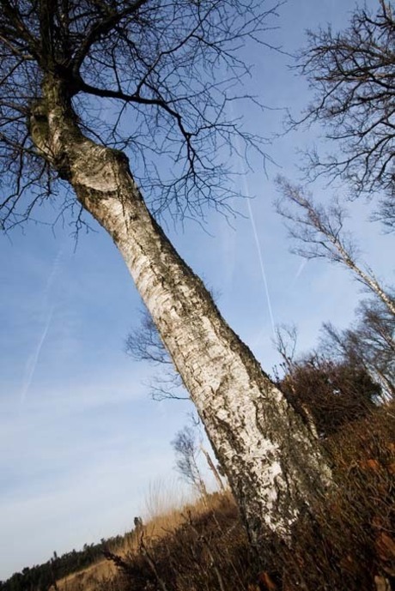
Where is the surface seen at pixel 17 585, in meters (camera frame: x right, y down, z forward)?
(-4.03, 6.50, 7.20)

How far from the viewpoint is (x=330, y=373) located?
7.40m

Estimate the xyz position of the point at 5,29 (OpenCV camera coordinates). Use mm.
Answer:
(-2226, -3088, 3727)

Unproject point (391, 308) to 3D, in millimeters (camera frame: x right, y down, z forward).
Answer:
(6659, 441, 11000)

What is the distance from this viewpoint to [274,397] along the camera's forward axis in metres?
1.54

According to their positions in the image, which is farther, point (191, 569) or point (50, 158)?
point (50, 158)

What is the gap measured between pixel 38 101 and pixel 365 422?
202 inches

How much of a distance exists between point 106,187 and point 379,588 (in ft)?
7.72

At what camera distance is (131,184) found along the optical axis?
7.64ft

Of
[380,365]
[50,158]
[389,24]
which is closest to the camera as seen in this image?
[50,158]

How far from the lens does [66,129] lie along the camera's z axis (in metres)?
2.80

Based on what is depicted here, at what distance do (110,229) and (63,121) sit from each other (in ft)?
4.79

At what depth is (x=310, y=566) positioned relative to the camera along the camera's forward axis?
1030 mm

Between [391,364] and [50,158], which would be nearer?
[50,158]

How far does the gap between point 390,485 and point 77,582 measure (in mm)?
6818

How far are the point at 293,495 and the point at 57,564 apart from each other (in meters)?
10.7

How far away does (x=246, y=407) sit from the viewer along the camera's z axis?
148cm

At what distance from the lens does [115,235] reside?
2.16m

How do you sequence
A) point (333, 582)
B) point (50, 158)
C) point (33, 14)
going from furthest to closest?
point (33, 14)
point (50, 158)
point (333, 582)

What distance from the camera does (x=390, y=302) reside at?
36.8 ft

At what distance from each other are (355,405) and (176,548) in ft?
14.4

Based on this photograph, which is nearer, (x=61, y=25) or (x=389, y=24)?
(x=61, y=25)

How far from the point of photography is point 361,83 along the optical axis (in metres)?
7.00
